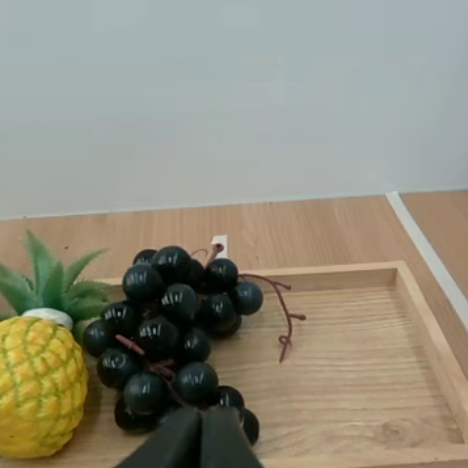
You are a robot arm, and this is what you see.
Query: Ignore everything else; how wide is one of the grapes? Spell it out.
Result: Twenty-one millimetres.
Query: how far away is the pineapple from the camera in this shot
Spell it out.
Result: Two hundred twenty millimetres.
